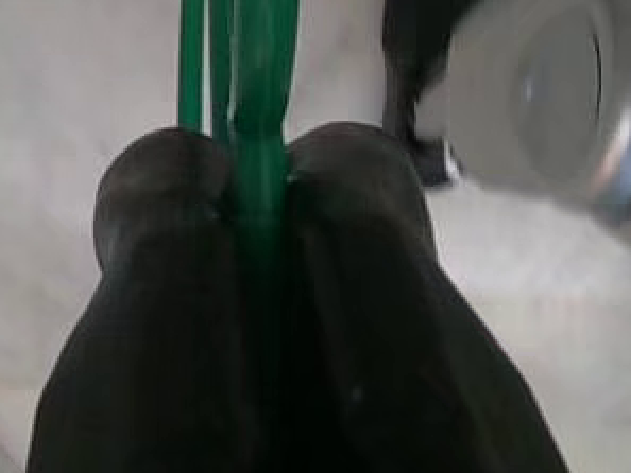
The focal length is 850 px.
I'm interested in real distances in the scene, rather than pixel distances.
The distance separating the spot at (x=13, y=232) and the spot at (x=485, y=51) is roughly 16.6 in.
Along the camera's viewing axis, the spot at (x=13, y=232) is 25.1 in out.
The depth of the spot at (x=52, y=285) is 25.8 in.
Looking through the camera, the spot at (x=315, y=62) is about 24.6 in away.
